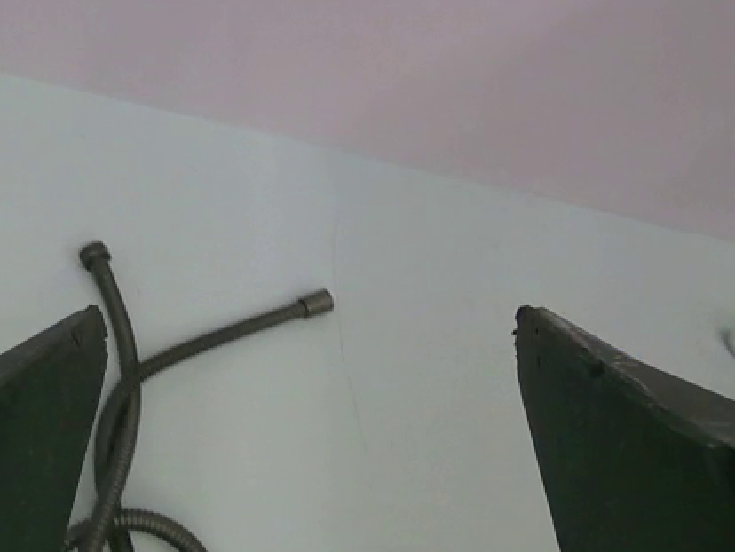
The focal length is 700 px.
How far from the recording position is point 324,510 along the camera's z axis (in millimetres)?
494

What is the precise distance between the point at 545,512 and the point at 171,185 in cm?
42.6

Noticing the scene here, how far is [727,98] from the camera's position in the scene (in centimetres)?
74.1

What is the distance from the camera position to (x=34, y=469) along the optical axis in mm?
107

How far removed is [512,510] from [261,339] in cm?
23.5

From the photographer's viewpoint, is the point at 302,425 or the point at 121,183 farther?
the point at 121,183

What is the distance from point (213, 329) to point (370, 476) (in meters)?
0.167

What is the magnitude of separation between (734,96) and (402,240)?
1.254ft

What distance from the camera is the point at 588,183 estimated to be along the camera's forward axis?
821 millimetres

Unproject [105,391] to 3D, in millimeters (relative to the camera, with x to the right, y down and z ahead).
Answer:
(-186, 82, 483)

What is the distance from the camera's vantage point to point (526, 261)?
74.7 cm

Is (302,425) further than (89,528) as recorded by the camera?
Yes

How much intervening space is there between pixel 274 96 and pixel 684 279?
1.681 feet

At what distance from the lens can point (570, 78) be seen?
2.326 ft

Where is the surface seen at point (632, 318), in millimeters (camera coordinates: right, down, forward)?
(276, 44, 748)

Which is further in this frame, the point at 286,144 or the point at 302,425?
the point at 286,144

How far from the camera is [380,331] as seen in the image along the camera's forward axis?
61.5 cm

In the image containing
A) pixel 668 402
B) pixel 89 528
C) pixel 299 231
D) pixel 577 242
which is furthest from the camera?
pixel 577 242

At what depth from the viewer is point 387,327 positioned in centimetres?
62.1

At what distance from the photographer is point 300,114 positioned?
719mm

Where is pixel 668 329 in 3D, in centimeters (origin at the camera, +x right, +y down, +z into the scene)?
(31.7, 5.5, 75.8)

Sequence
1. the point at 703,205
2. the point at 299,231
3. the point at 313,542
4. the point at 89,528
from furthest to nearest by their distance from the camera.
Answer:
the point at 703,205 > the point at 299,231 > the point at 313,542 > the point at 89,528

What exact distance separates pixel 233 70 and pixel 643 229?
52.4 centimetres
